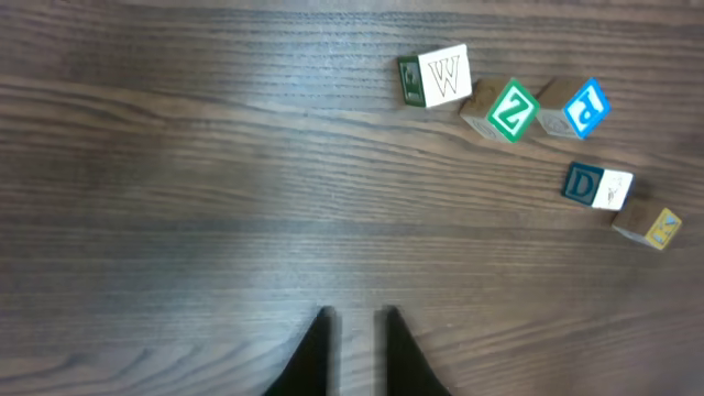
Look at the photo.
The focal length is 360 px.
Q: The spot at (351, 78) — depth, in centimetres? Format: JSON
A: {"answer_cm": 21.6}
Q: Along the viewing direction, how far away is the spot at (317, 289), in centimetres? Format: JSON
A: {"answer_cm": 25.3}
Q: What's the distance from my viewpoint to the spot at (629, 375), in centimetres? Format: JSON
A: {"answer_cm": 40.2}
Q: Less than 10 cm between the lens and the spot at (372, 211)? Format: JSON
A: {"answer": false}
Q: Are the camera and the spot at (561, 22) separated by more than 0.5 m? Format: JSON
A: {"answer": false}
